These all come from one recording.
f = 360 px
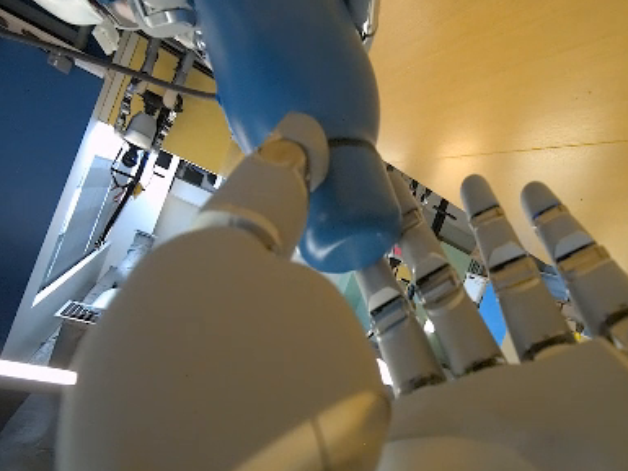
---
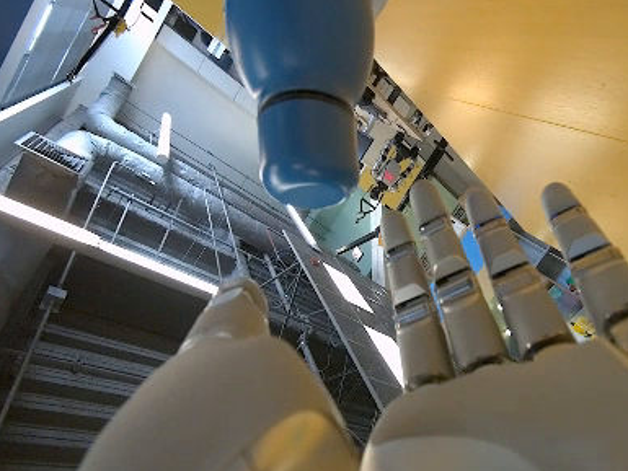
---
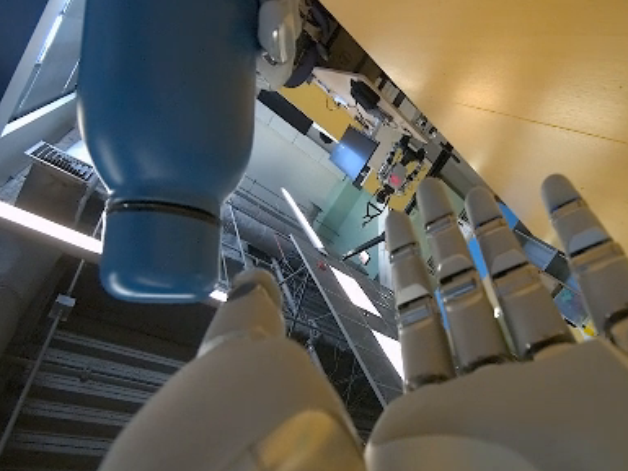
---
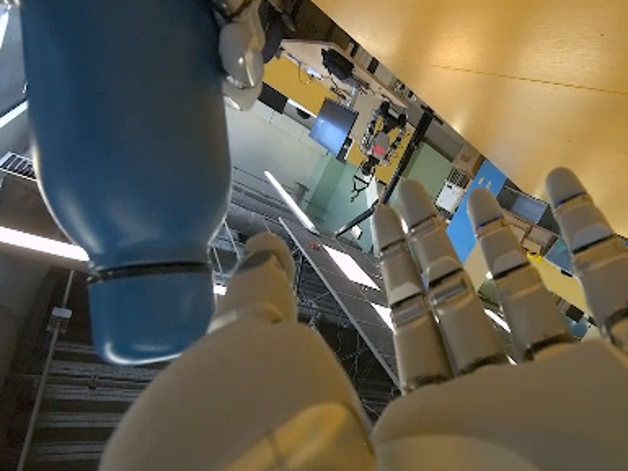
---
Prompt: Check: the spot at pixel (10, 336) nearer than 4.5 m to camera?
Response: yes

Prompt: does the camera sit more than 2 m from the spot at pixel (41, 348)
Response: yes

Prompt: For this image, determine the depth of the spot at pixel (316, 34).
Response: roughly 3.57 m

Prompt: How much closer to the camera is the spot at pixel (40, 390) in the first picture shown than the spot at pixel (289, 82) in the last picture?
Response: 3.01 m

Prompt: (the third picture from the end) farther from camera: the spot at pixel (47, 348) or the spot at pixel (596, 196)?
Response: the spot at pixel (47, 348)

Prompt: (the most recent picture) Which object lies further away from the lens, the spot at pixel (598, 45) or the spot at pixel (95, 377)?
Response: the spot at pixel (95, 377)

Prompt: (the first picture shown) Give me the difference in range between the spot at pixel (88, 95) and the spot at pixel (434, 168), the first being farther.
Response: roughly 3.41 m

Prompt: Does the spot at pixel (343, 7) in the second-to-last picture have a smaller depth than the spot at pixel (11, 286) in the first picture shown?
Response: yes

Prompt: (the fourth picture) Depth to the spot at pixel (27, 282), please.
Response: roughly 2.98 m

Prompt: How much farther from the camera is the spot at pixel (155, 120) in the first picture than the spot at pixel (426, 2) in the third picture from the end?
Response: 3.83 m

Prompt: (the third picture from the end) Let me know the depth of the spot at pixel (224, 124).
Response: roughly 7.72 m

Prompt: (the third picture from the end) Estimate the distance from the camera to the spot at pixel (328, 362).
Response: roughly 4.71 m

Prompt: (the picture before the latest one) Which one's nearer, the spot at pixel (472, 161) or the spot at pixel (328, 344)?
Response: the spot at pixel (472, 161)

